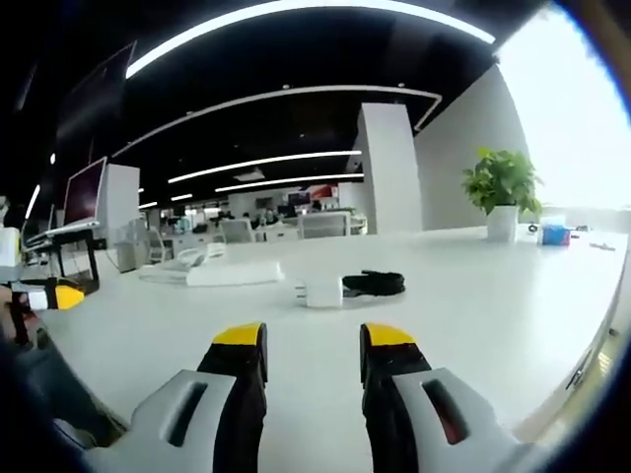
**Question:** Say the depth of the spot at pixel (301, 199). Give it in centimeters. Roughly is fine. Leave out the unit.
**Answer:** 451

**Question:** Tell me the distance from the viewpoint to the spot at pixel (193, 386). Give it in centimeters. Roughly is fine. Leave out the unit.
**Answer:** 5

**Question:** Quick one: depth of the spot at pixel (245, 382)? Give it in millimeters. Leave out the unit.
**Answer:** 64

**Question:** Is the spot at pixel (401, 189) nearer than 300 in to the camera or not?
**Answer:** Yes

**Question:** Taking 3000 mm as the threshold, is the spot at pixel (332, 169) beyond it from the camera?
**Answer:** Yes

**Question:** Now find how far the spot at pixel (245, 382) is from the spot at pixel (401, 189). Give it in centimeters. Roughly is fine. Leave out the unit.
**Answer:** 311

